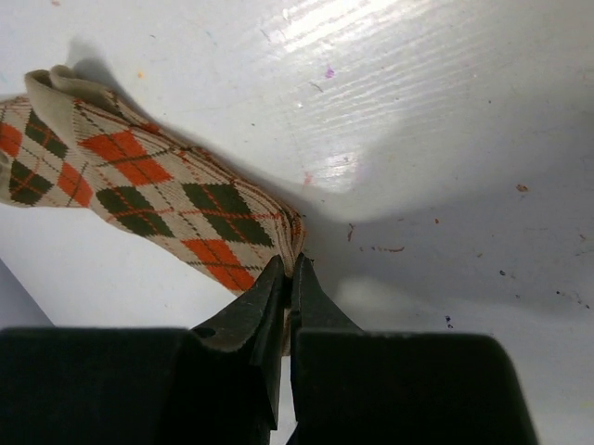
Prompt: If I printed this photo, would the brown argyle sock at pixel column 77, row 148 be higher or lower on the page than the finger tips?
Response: Higher.

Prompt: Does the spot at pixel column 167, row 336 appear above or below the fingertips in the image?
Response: Below.

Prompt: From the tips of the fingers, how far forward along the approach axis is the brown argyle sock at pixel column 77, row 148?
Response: 2.8 in.

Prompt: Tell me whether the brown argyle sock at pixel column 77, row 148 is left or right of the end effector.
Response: Left.

